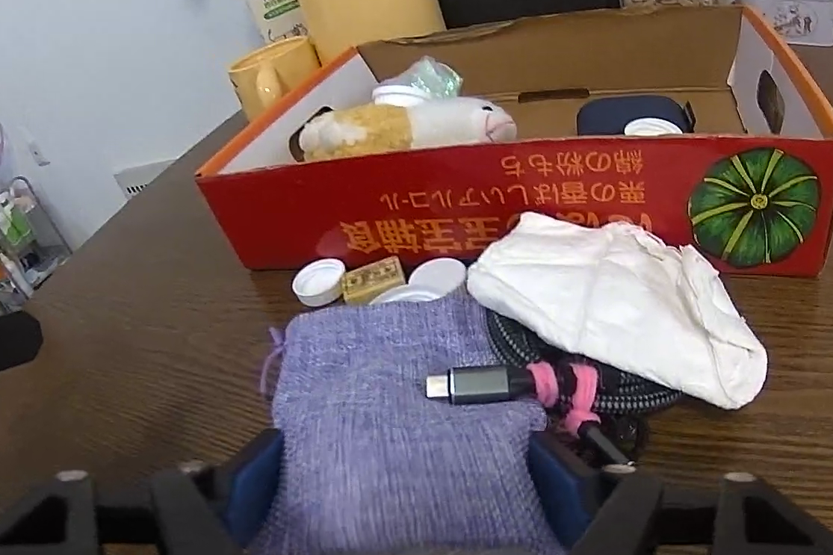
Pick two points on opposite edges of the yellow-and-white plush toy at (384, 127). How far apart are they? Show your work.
True span ≈ 12.5 cm
Edges: (299, 136), (510, 116)
Span in the image = √((510 − 299)² + (136 − 116)²) = 212 px
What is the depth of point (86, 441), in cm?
26.6
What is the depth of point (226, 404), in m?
0.255
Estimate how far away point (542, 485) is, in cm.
12.2
